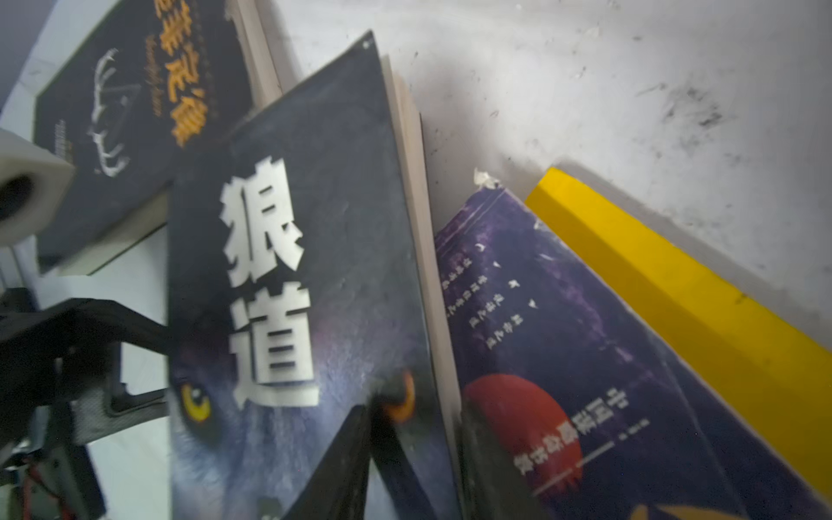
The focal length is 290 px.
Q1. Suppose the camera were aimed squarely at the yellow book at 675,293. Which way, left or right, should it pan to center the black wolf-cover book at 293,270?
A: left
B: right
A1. A

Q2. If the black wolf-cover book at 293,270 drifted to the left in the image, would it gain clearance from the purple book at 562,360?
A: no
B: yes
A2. B

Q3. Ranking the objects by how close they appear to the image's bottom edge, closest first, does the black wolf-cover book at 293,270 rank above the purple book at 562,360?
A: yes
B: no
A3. B

